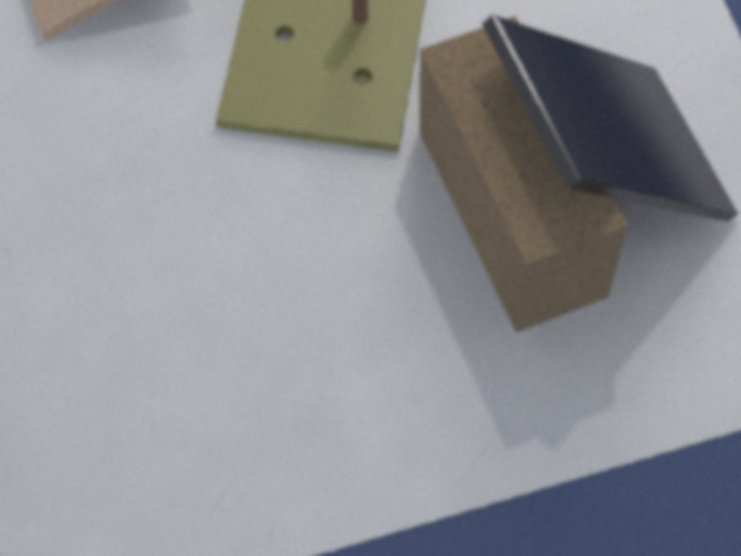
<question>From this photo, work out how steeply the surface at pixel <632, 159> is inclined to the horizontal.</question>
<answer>47°</answer>
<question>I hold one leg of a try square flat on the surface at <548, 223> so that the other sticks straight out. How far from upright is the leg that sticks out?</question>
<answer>0°</answer>
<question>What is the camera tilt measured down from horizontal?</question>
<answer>65°</answer>
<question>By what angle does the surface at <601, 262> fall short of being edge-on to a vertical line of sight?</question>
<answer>0°</answer>
